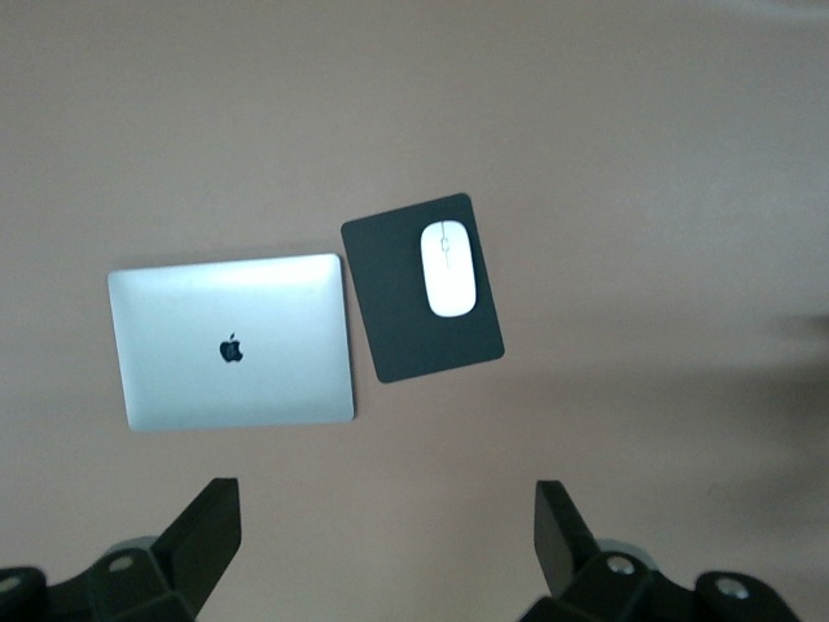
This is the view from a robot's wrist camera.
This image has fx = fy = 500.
If you need the longer item, which of the laptop or the white mouse should you not choose? Format: JSON
=> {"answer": "the white mouse"}
If your backpack had only a little room left, which would be harder to squeeze in: the laptop or the white mouse? Format: JSON
=> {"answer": "the laptop"}
In this photo, which edge of the laptop faces toward the white mouse: right or left? Format: JSON
=> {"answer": "right"}
Shifting my gaze from the laptop to the white mouse in this shot, do my eyes move right or left? Format: JSON
=> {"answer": "right"}
